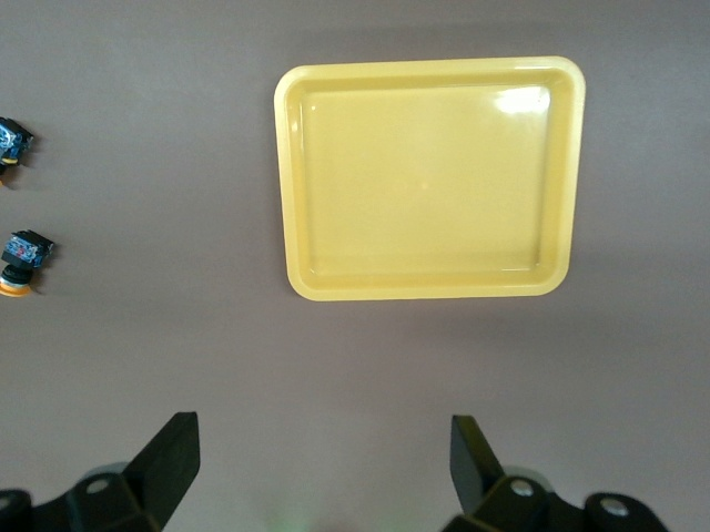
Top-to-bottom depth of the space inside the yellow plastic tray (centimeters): 2.4
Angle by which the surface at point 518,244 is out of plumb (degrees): 89
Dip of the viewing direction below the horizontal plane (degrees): 75
